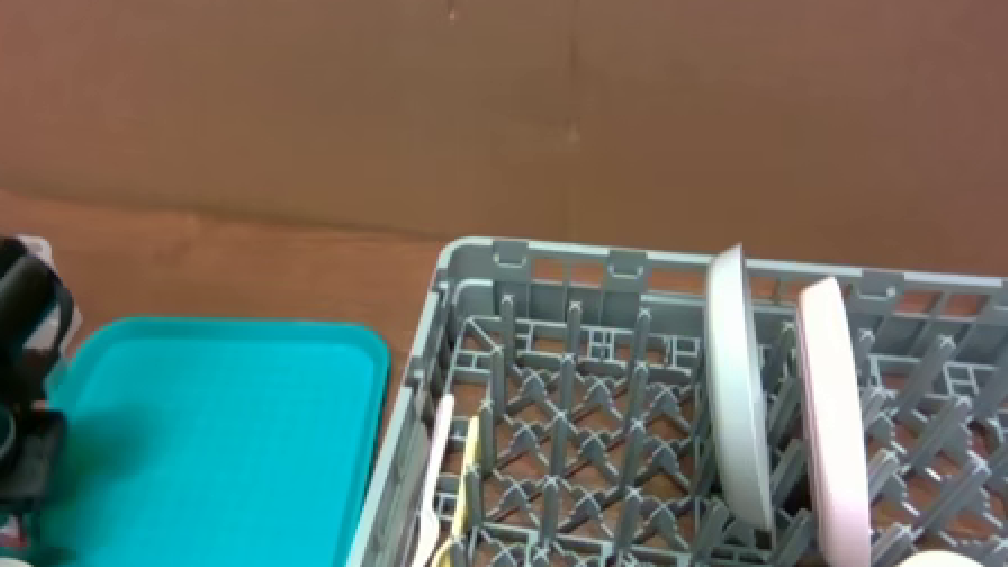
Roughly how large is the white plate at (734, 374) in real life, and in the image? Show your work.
Real size ≈ 15.8 cm
Edges: (719, 255), (752, 525)
Size in pixels = √((752 − 719)² + (525 − 255)²) = 272 px
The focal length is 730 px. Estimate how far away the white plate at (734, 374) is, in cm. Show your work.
Depth = focal length × real size / size in pixels = 730 × 15.8 / 272 = 42.4 cm
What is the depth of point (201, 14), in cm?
65.1
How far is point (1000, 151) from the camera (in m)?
0.55
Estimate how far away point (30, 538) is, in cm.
57.2
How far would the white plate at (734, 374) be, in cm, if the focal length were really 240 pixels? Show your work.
Depth = focal length × real size / size in pixels = 240 × 15.8 / 272 = 13.9 cm
